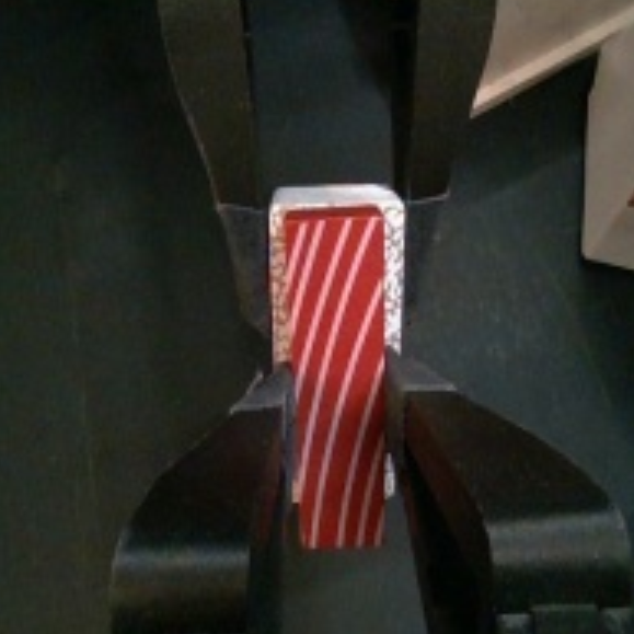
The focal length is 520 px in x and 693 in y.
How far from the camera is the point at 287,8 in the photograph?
36.9cm

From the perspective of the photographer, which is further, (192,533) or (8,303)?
(8,303)

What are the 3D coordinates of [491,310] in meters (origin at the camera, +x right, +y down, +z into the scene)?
(0.098, -0.003, 0.290)

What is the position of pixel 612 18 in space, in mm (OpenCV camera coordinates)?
(182, -138, 316)

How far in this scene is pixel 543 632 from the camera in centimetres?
7.0

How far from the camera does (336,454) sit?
0.437 ft

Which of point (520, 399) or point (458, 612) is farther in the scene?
point (520, 399)

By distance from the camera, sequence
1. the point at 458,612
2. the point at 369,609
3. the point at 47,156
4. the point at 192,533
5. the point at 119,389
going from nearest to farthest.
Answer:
the point at 192,533, the point at 458,612, the point at 369,609, the point at 119,389, the point at 47,156

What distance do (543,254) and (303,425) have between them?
218 mm

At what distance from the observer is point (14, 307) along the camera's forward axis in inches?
12.48

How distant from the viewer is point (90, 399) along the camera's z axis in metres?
0.29

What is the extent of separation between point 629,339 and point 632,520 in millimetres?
73

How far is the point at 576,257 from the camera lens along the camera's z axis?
11.63 inches

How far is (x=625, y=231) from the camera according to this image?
0.26m

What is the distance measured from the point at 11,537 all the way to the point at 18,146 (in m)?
0.20

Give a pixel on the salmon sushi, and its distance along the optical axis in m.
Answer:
(336, 297), 0.128 m

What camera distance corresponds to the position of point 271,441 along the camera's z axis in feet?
0.33
